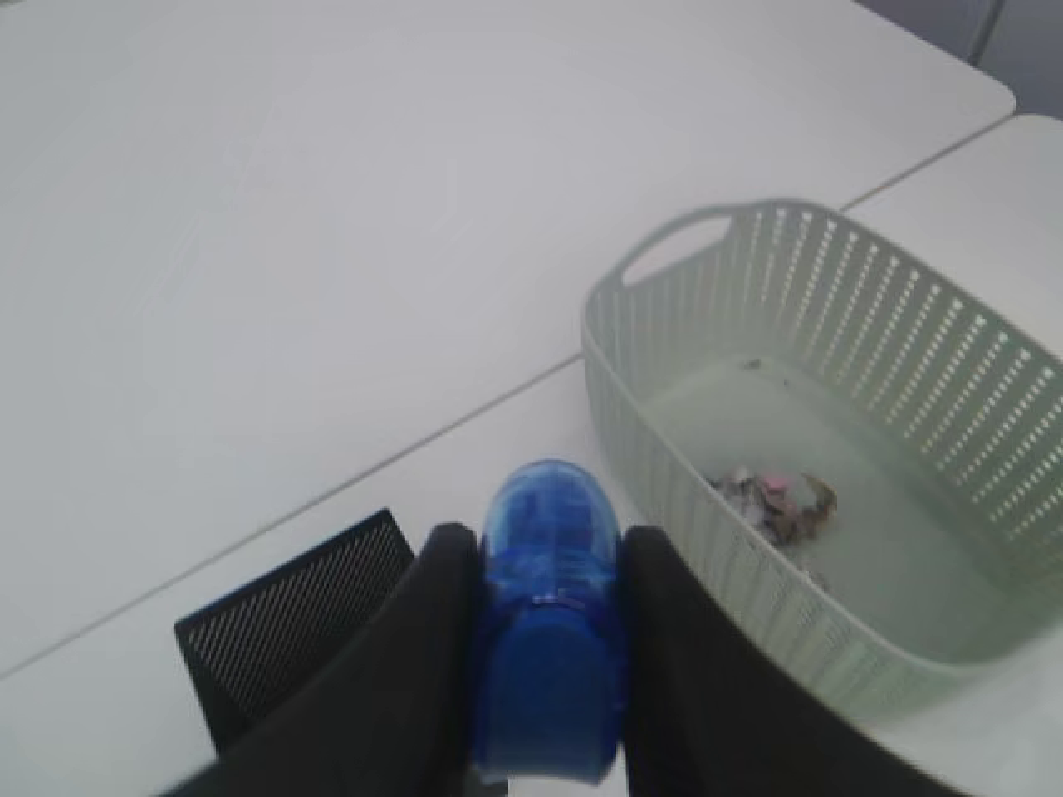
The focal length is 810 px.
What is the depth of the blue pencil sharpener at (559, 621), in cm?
9.4
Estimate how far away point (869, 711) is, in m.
0.306
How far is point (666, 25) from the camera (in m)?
0.675
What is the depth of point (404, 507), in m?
0.393
